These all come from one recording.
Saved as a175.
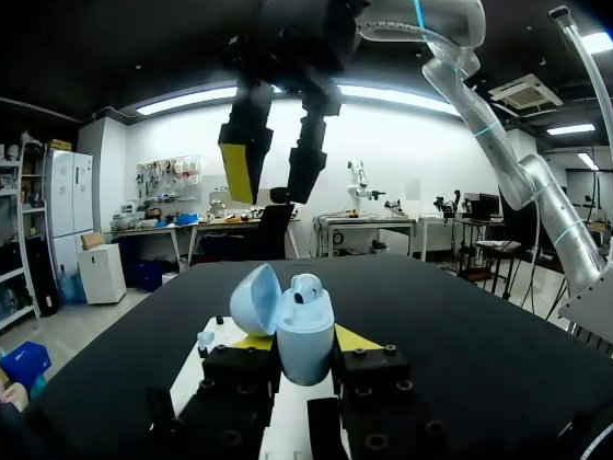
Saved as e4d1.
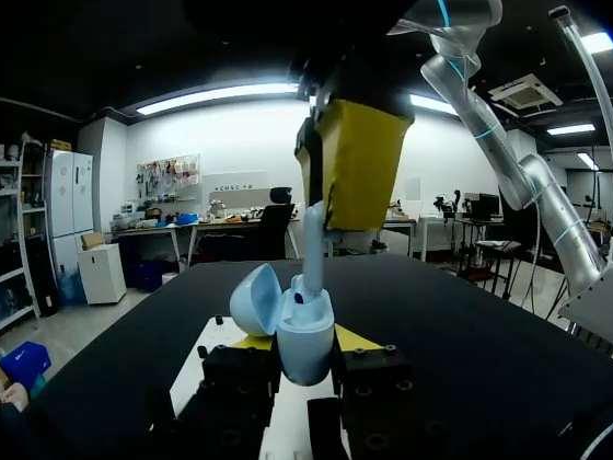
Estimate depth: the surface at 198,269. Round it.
0.6 m.
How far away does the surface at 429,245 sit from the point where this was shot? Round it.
3.1 m.
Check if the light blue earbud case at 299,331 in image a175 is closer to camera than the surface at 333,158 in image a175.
Yep.
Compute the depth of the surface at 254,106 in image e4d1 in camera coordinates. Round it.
2.9 m.
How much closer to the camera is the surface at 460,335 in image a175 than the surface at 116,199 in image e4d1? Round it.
2.4 m.
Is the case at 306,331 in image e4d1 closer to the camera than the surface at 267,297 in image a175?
Yep.
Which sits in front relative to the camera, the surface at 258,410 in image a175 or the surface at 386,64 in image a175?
The surface at 258,410 in image a175.
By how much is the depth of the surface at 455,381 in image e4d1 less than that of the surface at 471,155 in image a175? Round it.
3.0 m.
